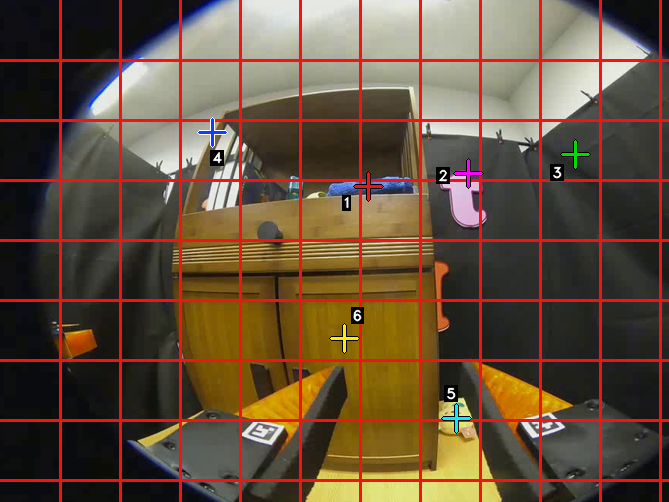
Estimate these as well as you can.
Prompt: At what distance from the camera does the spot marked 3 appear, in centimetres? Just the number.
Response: 60.4

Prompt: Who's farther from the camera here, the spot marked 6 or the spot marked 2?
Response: spot marked 2

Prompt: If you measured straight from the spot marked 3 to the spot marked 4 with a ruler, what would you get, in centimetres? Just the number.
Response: 147.7

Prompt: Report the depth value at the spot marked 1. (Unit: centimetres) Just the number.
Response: 49.8

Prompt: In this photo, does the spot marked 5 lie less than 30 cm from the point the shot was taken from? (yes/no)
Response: no

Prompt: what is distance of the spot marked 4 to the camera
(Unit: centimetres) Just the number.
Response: 68.3

